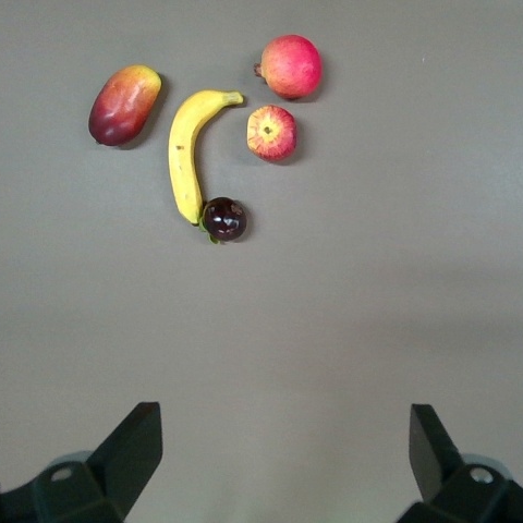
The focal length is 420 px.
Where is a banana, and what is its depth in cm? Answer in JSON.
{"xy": [197, 109], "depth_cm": 56.3}
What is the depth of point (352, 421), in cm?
64.6
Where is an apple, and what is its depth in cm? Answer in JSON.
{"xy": [270, 124], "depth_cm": 53.5}
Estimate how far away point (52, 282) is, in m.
0.64
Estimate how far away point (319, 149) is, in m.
0.60
